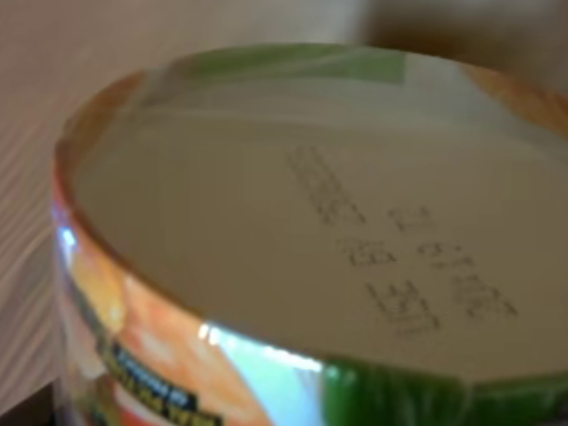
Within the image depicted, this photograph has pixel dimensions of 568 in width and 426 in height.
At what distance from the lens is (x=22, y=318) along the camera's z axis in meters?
0.276

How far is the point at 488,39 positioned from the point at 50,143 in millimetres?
161

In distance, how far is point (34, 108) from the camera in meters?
0.205

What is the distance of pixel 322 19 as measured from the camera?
0.479 ft

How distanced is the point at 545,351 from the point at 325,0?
11.6cm

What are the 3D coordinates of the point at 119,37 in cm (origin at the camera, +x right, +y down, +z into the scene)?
(-5.2, -5.6, 17.5)

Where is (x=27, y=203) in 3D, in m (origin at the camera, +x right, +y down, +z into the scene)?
(-0.104, -0.004, 0.232)

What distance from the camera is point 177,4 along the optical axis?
0.530 ft

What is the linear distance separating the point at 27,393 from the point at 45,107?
17.9cm

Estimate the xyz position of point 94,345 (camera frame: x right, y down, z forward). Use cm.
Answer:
(-2.0, 1.4, 6.2)

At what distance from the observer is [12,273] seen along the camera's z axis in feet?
0.857

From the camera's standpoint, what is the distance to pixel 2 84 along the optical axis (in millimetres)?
205

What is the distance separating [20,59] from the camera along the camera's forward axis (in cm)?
19.6

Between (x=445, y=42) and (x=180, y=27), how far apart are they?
0.262 feet

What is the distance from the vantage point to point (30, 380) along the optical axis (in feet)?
0.988

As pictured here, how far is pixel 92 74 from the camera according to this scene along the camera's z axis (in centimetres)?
18.7
